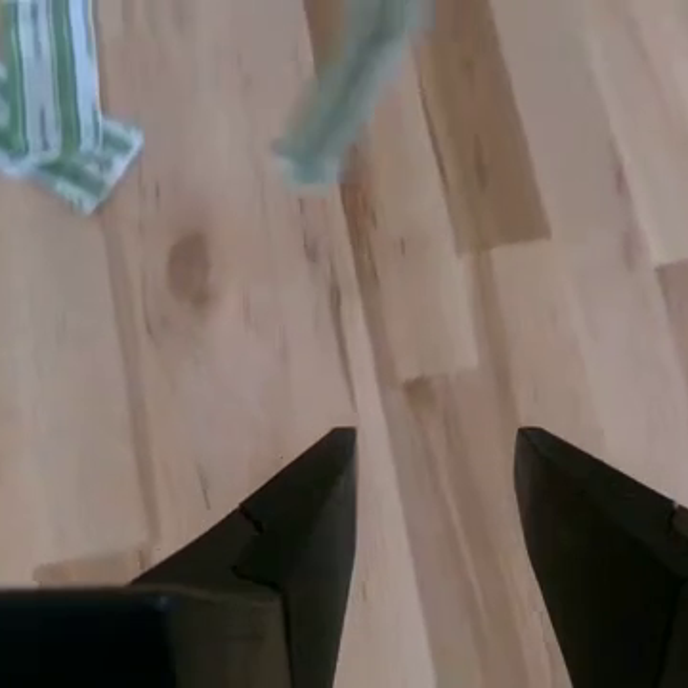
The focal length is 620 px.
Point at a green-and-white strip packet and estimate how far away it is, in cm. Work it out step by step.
Pixel: (41, 54)
Opposite edges: (8, 82), (97, 75)
Size in pixels = sqrt((97 - 8)**2 + (82 - 75)**2) = 89 px
True size ~ 3.5 cm
Depth = focal length * true size / size in pixels = 620 * 3.5 / 89 = 24.4 cm
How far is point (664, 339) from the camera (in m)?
0.270
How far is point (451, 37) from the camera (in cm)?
28.7
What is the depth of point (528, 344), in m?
0.261
